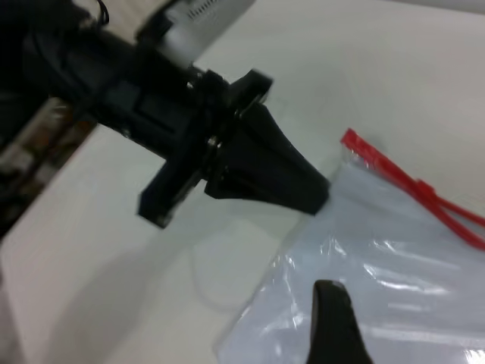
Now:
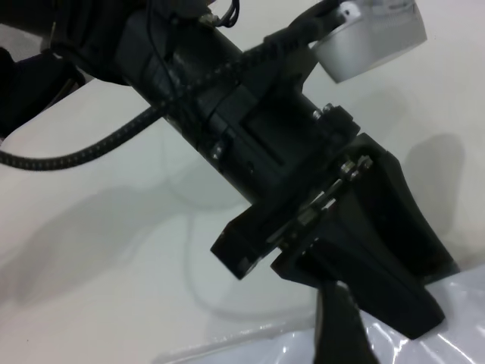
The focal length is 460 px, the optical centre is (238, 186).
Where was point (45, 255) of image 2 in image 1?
[95, 325]
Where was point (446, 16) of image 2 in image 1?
[334, 43]
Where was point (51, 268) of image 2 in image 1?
[106, 332]
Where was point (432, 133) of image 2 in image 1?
[357, 128]
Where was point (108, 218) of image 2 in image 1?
[137, 275]
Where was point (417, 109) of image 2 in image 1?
[340, 115]
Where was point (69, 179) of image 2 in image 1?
[83, 260]
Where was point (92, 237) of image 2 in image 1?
[130, 295]
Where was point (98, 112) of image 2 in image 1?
[81, 198]
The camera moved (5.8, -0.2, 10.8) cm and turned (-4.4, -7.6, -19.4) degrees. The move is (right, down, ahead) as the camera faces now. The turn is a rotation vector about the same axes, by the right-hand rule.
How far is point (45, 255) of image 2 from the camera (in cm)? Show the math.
Same point in image 1: (95, 325)
Lens distortion: small
Without the rotation = (95, 325) rotated by (4.4, 7.6, 19.4) degrees = (130, 241)
Shift in x = 130 - 45 = 85 px
Pixels from centre = 130 - 238 = -108 px
Depth = (focal length * move right - pixels from centre * move ahead) / shift = (460 * 5.8 - (-108) * 10.8) / 85 = (2668 - (-1166.4)) / 85 = 3834.4 / 85 = 45.1 cm
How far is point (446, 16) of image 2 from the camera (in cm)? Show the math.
Same point in image 1: (334, 43)
Lens distortion: small
Without the rotation = (334, 43) rotated by (4.4, 7.6, 19.4) degrees = (454, 50)
Shift in y = 50 - 16 = 34 px
Pixels from centre = 50 - 186 = -136 px
Depth = (focal length * move down - pixels from centre * move ahead) / shift = (460 * (-0.2) - (-136) * 10.8) / 34 = (-92 - (-1468.8)) / 34 = 1376.8 / 34 = 40.5 cm
